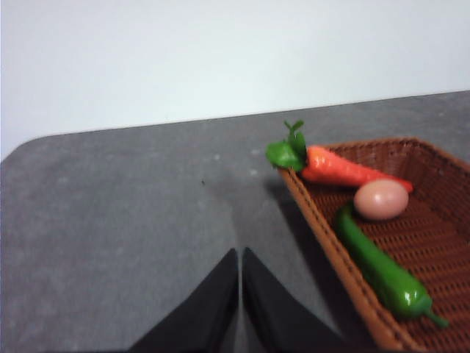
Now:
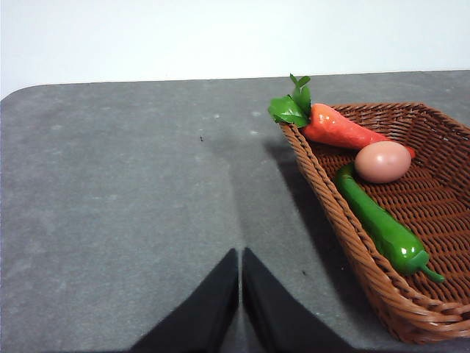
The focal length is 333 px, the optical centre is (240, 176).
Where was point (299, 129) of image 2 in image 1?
[297, 173]
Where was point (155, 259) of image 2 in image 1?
[163, 316]
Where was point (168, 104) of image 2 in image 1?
[169, 147]
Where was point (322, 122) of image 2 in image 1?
[318, 165]
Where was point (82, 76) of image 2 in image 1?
[86, 124]
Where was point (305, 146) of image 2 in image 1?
[304, 193]
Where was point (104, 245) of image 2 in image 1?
[113, 303]
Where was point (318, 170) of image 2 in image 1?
[317, 218]
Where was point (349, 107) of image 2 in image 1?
[344, 145]
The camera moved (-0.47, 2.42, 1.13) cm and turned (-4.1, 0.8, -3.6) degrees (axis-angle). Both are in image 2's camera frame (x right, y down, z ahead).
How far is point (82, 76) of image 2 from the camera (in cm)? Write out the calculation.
Match in image 1: (86, 124)
Lens distortion: small
Corrected for the turn = (86, 124) rotated by (4.1, -0.8, 3.6) degrees = (82, 89)
Shift in y = 89 - 76 = 13 px
Pixels from centre = 89 - 176 = -87 px
Depth = (focal length × move down - pixels from centre × move ahead) / shift = (333 × 2.42 - (-87) × 1.13) / 13 = (805.86 - (-98.31)) / 13 = 904.17 / 13 = 69.6 cm
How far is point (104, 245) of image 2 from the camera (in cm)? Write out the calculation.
Match in image 1: (113, 303)
Lens distortion: small
Corrected for the turn = (113, 303) rotated by (4.1, -0.8, 3.6) degrees = (104, 269)
Shift in y = 269 - 245 = 24 px
Pixels from centre = 269 - 176 = 93 px
Depth = (focal length × move down - pixels from centre × move ahead) / shift = (333 × 2.42 - 93 × 1.13) / 24 = (805.86 - 105.09) / 24 = 700.77 / 24 = 29.2 cm
